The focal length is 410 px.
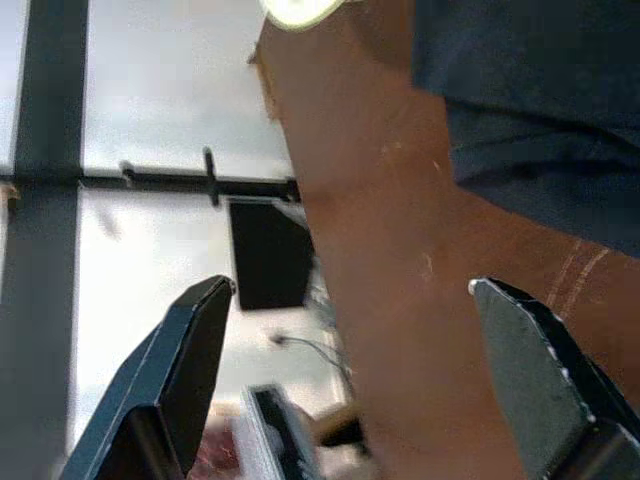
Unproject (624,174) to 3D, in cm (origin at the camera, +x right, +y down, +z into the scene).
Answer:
(10.6, -2.3, 14.0)

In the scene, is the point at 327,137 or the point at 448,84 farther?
the point at 327,137

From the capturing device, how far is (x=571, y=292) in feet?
0.548

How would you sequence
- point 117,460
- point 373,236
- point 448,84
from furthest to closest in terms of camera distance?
point 373,236
point 448,84
point 117,460

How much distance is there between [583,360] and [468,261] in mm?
151

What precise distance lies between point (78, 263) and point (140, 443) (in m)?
1.004

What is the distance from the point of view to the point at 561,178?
6.17 inches

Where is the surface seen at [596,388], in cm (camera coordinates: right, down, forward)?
(4.6, 2.5, 6.7)

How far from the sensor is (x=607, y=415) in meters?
0.063

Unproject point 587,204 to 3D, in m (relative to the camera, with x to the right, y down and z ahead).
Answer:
(0.100, -0.014, 0.151)

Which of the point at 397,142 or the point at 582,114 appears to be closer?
the point at 582,114

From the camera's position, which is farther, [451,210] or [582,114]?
[451,210]

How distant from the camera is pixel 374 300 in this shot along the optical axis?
11.80 inches

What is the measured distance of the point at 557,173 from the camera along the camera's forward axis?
0.519ft

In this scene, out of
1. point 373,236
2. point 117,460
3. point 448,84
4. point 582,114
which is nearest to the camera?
point 117,460

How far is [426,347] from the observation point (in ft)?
0.825

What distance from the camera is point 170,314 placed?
0.084 m

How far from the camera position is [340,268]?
33.8 cm

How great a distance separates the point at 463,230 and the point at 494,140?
0.055 metres

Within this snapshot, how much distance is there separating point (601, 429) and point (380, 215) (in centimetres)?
23.4

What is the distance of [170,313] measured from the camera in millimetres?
85

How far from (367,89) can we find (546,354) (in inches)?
10.15

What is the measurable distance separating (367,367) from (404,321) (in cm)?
6.0
